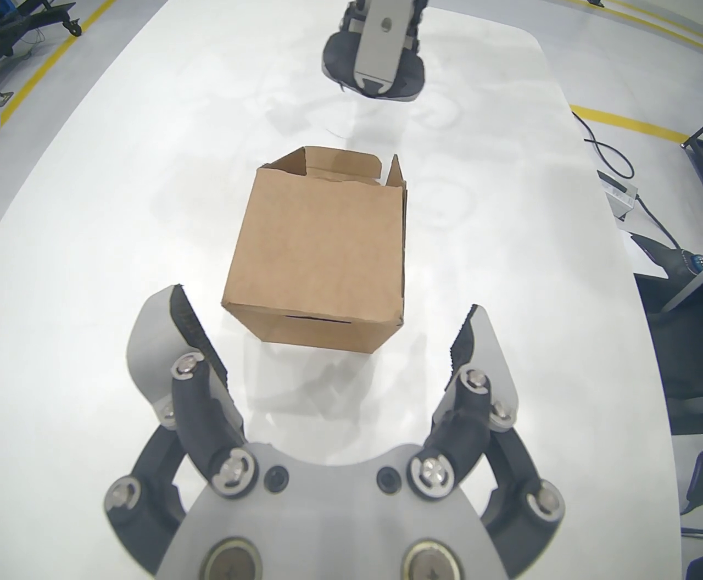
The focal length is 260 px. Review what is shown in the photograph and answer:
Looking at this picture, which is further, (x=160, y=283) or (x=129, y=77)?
(x=129, y=77)

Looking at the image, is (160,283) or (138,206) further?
(138,206)

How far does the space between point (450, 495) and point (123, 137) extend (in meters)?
0.369

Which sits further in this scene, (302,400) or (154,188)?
(154,188)

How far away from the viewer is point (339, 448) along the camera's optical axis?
0.162 meters

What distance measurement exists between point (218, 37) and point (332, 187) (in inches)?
14.54

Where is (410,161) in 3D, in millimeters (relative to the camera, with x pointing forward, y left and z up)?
(260, -75, 133)

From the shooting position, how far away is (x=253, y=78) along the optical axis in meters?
0.291

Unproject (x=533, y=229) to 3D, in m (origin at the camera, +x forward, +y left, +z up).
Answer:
(0.240, -0.185, 0.061)

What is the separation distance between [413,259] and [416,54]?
0.437ft

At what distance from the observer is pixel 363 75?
0.130m

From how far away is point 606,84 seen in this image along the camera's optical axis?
131.1cm

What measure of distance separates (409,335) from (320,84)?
0.298 meters

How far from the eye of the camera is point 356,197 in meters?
0.136

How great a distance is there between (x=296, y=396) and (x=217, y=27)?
0.480 metres

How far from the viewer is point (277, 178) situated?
14.0 centimetres

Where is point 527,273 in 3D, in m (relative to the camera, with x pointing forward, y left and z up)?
(0.221, -0.165, 0.018)

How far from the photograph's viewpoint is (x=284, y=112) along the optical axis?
0.896 ft

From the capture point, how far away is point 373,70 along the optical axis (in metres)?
0.128

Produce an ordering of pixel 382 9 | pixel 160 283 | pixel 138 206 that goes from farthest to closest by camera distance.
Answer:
pixel 138 206 → pixel 160 283 → pixel 382 9

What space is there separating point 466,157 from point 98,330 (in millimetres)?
360

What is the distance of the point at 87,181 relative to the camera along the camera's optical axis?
0.751 feet

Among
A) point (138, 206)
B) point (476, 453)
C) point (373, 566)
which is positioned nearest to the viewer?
point (373, 566)
